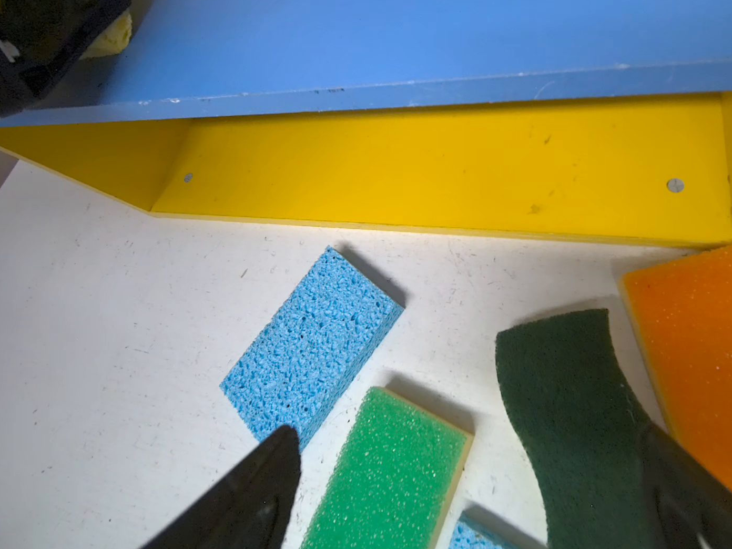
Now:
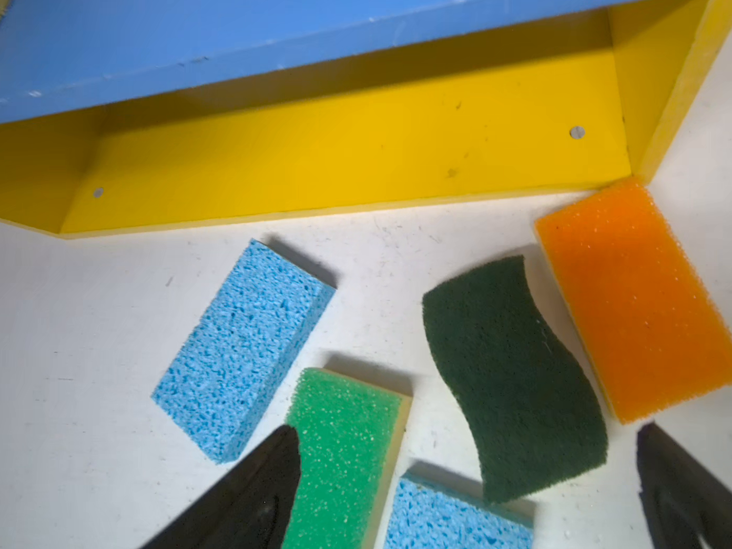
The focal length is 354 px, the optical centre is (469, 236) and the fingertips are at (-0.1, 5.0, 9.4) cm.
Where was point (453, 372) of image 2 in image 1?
[525, 422]
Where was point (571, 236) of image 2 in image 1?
[663, 298]
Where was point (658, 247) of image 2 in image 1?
out of view
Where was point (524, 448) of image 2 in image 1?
[598, 521]
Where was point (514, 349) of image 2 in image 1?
[594, 412]
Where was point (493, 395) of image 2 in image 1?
[567, 457]
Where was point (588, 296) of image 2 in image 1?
[679, 368]
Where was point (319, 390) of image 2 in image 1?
[384, 413]
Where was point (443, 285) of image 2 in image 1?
[520, 328]
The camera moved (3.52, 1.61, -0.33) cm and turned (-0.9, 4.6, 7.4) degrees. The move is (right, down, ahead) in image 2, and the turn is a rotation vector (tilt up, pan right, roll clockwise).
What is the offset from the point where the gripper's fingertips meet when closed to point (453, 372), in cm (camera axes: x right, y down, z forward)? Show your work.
In image 1: (525, 422)
Lens distortion: small
Without the rotation = (525, 422) rotated by (0.9, -4.6, -7.4) degrees = (519, 406)
Parallax in x = 519 - 453 = 66 px
Pixels from centre = 519 - 469 = 50 px
Depth = (focal length × move right - pixels from centre × move ahead) / parallax = (354 × 3.52 - 50 × (-0.33)) / 66 = (1246.08 - (-16.5)) / 66 = 1262.58 / 66 = 19.1 cm
Right of the camera ≈ -0.9 cm
Down from the camera ≈ 6.9 cm
Offset = (right, down, depth) - fingertips = (-0.9, 6.9, 19.1) - (-0.1, 5.0, 9.4) = (-0.8, 1.9, 9.7) cm
Between the fingers? no
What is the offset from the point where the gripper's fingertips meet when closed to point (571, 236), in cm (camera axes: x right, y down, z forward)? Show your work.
In image 1: (663, 298)
Lens distortion: small
Without the rotation = (663, 298) rotated by (0.9, -4.6, -7.4) degrees = (633, 267)
Parallax in x = 633 - 571 = 62 px
Pixels from centre = 633 - 469 = 164 px
Depth = (focal length × move right - pixels from centre × move ahead) / parallax = (354 × 3.52 - 164 × (-0.33)) / 62 = (1246.08 - (-54.12)) / 62 = 1300.2 / 62 = 21.0 cm
Right of the camera = (x - centre x) × depth / focal length = (571 - 469) × 21.0 / 354 = 6.1 cm
Down from the camera = (y - centre y) × depth / focal length = (236 - 236) × 21.0 / 354 = 0.0 cm
Offset = (right, down, depth) - fingertips = (6.1, 0.0, 21.0) - (-0.1, 5.0, 9.4) = (6.2, -5.0, 11.6) cm
Between the fingers? no
